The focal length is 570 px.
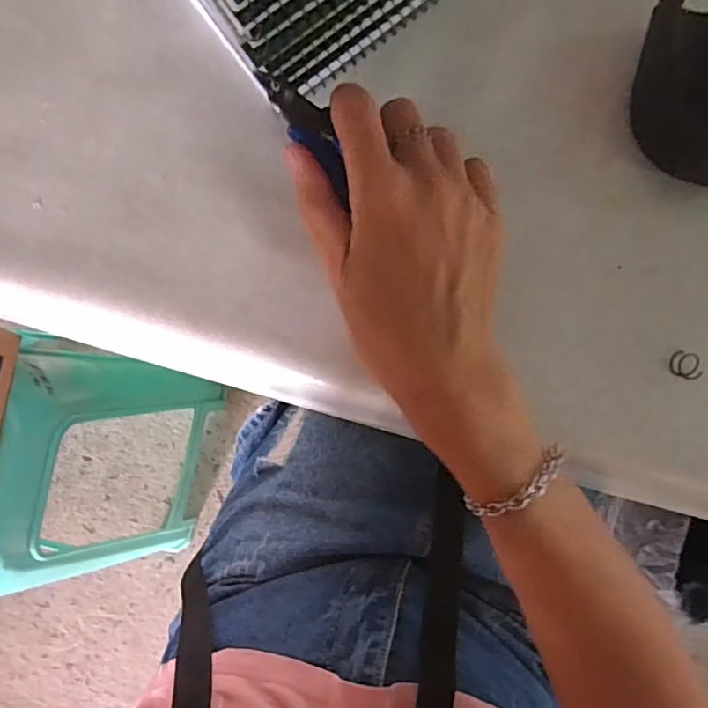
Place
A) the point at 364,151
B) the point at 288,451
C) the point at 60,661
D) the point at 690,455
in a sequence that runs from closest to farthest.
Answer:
1. the point at 364,151
2. the point at 690,455
3. the point at 288,451
4. the point at 60,661

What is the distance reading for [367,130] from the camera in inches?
9.77

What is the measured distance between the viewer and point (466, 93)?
0.315 meters

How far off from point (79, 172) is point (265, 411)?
0.270m

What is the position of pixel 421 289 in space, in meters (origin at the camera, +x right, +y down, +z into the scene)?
(0.027, -0.025, 0.242)

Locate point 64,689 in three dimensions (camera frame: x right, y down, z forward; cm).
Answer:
(-55.0, 63.6, 100.2)

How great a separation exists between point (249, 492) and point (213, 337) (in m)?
0.206

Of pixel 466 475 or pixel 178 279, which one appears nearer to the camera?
pixel 466 475

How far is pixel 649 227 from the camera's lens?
303 mm

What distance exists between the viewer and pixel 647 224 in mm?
303

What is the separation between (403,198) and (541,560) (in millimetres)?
168

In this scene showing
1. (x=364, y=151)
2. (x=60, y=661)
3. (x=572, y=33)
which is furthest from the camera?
(x=60, y=661)

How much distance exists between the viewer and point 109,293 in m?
0.301

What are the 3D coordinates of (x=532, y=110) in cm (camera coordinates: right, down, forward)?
(9.0, -12.3, 31.5)

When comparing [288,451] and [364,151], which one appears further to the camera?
[288,451]

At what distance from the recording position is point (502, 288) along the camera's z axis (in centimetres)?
29.7

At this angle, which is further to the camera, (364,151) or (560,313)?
(560,313)

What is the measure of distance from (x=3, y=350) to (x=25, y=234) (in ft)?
0.896

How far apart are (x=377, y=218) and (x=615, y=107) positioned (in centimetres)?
15.6

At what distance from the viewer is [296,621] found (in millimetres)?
365

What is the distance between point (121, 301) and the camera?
300mm

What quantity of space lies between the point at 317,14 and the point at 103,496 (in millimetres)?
1013

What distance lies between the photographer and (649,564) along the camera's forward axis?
741mm
